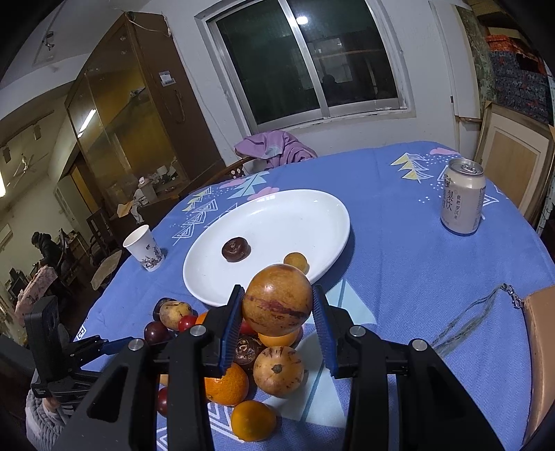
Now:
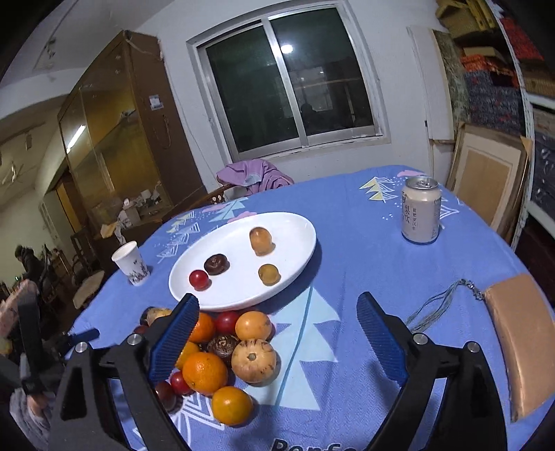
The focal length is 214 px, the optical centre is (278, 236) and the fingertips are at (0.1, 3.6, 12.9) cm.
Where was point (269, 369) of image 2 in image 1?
[295, 383]
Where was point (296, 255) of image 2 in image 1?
[327, 243]
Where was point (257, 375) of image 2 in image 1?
[282, 389]
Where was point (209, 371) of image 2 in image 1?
[228, 385]
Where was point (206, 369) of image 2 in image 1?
[224, 383]
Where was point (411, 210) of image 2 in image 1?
[455, 197]
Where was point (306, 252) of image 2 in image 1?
[338, 239]
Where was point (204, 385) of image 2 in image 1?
[222, 399]
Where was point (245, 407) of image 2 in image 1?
[268, 426]
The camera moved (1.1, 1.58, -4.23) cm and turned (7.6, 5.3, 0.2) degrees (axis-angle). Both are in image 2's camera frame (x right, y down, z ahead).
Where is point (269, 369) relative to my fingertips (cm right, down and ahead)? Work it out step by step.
Match in image 1: (295, 383)
Lens distortion: too large to triangulate
Depth by eye ≈ 17.1 cm
Right of the camera ≈ -0.9 cm
Down from the camera ≈ 12.4 cm
Offset = (right, down, depth) - fingertips = (-0.9, 12.4, 17.1) - (0.1, 3.6, 12.9) = (-1.0, 8.8, 4.2) cm
Between the fingers? no
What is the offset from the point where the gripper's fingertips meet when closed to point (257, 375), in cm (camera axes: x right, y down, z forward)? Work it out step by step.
Match in image 1: (282, 389)
Lens distortion: too large to triangulate
Depth by eye ≈ 16.6 cm
Right of the camera ≈ -2.0 cm
Down from the camera ≈ 12.7 cm
Offset = (right, down, depth) - fingertips = (-2.0, 12.7, 16.6) - (0.1, 3.6, 12.9) = (-2.1, 9.1, 3.7) cm
Between the fingers? no
